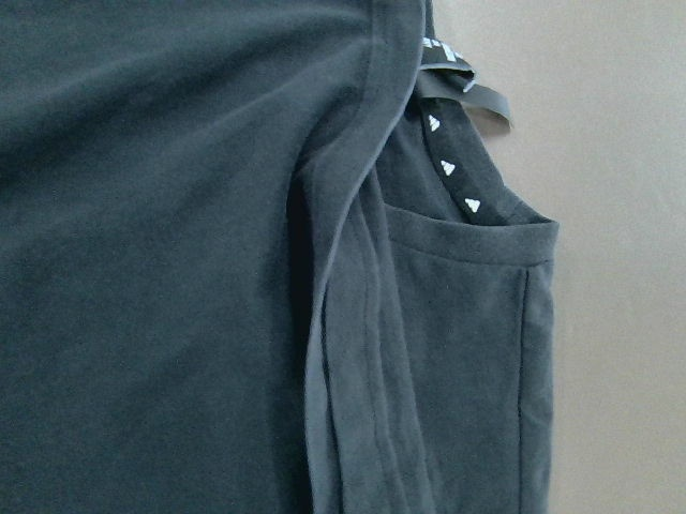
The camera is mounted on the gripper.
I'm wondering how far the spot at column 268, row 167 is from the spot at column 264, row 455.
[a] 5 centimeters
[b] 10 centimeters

[b] 10 centimeters

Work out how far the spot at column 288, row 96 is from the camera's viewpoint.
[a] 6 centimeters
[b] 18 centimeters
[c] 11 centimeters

[b] 18 centimeters

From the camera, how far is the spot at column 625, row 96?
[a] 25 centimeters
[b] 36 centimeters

[a] 25 centimeters

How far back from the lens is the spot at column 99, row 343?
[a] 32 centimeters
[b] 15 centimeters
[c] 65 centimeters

[b] 15 centimeters

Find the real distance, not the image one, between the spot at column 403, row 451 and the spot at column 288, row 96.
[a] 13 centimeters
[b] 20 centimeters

[a] 13 centimeters

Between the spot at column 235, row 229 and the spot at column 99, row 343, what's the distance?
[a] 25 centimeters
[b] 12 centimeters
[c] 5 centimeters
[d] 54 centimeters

[c] 5 centimeters

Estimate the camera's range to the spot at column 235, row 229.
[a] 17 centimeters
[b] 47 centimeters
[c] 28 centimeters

[a] 17 centimeters

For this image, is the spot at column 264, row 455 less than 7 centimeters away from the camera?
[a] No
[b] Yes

[a] No

